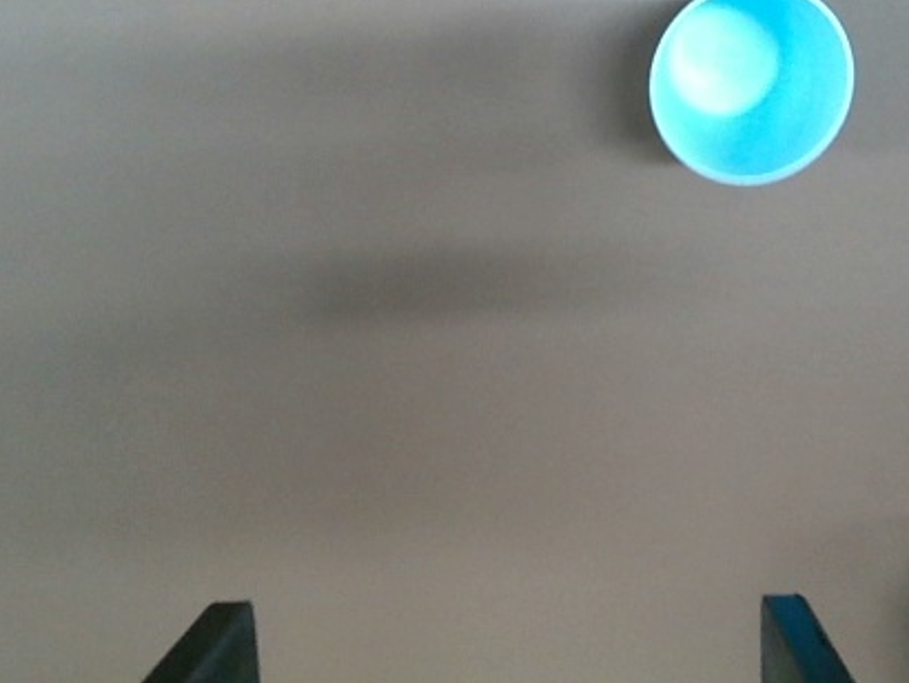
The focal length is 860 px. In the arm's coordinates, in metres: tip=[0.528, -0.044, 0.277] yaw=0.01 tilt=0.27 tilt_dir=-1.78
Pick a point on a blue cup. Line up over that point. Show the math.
Blue cup: at (752, 65)
Spot straight below the gripper: (572, 208)
Offset right in the image ~ 0.083 m
Offset up in the image ~ 0.069 m
Image right, in the arm's axes = (cos(yaw), sin(yaw)) = (cos(0.01), sin(0.01)) = (1.000, 0.010)
Image up, in the arm's axes = (-sin(yaw), cos(yaw)) = (-0.010, 1.000)
Move = offset right * image right + offset up * image up = 0.083 * (1.000, 0.010) + 0.069 * (-0.010, 1.000) = (0.082, 0.070) m
Goal = tip + move = (0.528, -0.044) + (0.082, 0.070) = (0.610, 0.026) m
Length of the move = sqrt(0.082**2 + 0.070**2) = 0.108 m
Lined up to begin with (within 0.02 m)? 0.108 >= 0.02, so no
